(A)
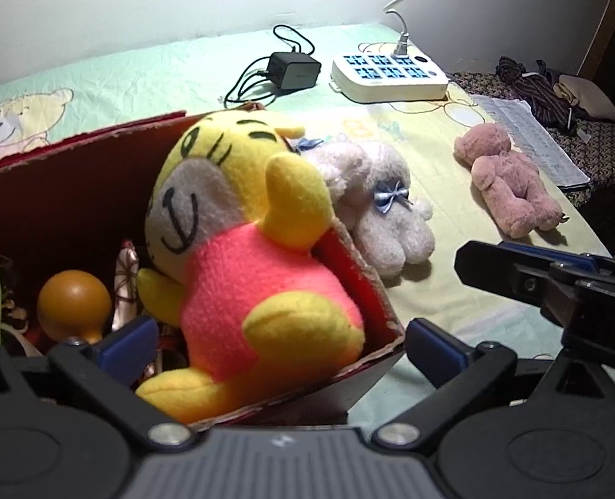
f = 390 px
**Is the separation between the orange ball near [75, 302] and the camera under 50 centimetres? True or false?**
True

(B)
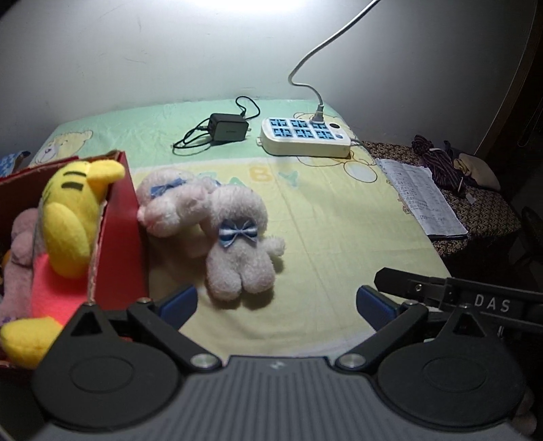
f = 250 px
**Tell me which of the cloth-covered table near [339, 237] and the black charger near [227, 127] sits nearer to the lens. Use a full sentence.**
Measured from the camera, the closer of the cloth-covered table near [339, 237] and the black charger near [227, 127] is the cloth-covered table.

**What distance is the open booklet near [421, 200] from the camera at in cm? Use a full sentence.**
The estimated depth of the open booklet near [421, 200] from the camera is 62.2 centimetres.

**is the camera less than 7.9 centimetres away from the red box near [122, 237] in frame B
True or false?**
False

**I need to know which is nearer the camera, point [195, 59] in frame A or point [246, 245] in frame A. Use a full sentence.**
In the depth comparison of point [195, 59] in frame A and point [246, 245] in frame A, the closer one is point [246, 245] in frame A.

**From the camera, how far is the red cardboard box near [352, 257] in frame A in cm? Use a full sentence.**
The red cardboard box near [352, 257] in frame A is at a depth of 19.1 centimetres.

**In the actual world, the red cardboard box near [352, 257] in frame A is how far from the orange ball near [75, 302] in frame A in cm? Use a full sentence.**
Measured in 3D, the distance from the red cardboard box near [352, 257] in frame A to the orange ball near [75, 302] in frame A is 18.7 centimetres.

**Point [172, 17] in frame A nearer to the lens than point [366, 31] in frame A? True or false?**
True

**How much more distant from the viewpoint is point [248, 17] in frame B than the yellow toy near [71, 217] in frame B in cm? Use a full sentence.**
Measured from the camera, point [248, 17] in frame B sits behind the yellow toy near [71, 217] in frame B by 32.1 centimetres.

